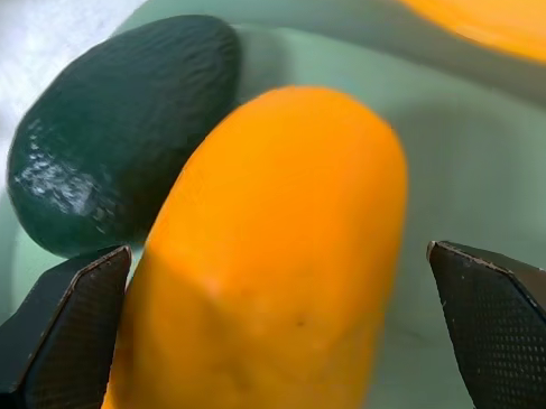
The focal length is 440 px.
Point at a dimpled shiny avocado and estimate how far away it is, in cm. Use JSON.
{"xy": [104, 141], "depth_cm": 11.3}
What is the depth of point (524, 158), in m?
0.117
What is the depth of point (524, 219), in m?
0.115
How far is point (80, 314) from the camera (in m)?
0.072
